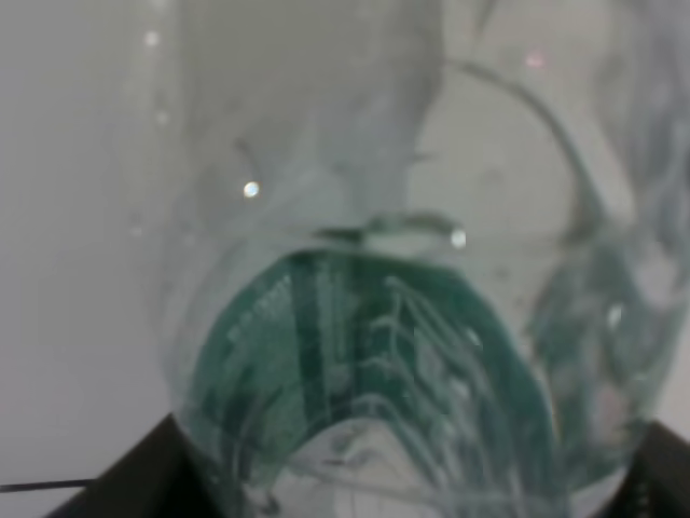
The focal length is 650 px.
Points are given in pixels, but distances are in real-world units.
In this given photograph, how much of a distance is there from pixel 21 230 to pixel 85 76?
0.217 feet

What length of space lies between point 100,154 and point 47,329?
0.080 metres

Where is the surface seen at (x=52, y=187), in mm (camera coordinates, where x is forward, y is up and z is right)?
(239, 24, -105)

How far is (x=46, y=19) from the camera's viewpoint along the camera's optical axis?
0.215 metres

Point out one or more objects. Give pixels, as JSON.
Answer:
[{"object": "bottle", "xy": [367, 323]}]

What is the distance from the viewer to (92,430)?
0.933 feet

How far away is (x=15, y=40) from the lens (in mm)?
217

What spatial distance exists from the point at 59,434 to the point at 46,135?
5.16 inches

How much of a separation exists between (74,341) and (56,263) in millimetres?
35

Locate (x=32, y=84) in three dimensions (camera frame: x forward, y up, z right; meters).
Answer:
(0.223, 0.057, -0.105)

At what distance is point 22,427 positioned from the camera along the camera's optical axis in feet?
0.911

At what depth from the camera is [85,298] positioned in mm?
260

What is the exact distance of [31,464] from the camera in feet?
0.935

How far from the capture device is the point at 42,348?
0.268m

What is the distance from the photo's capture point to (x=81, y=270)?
0.832 ft
